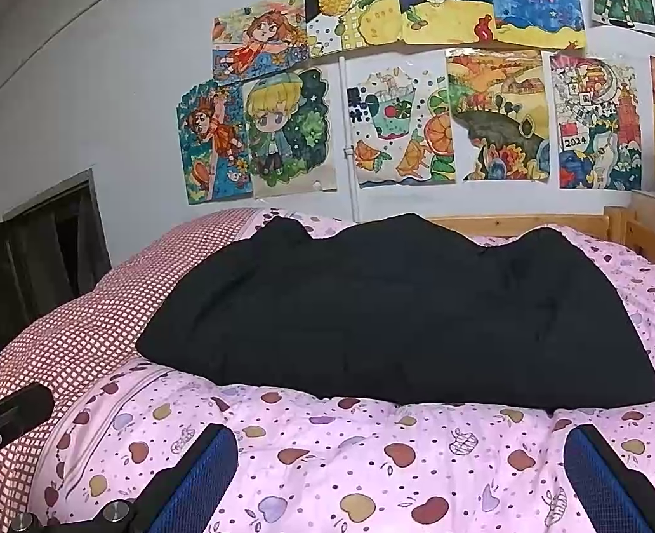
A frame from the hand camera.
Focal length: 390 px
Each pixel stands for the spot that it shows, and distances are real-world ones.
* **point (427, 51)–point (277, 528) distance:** 1048 millimeters
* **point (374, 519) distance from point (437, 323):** 180 millimeters
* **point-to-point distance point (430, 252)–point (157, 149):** 1113 millimeters
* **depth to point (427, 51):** 899 millimeters
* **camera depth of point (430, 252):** 425 millimeters
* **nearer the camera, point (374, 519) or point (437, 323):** point (374, 519)
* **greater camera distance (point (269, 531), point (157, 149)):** point (157, 149)
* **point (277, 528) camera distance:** 182 millimeters
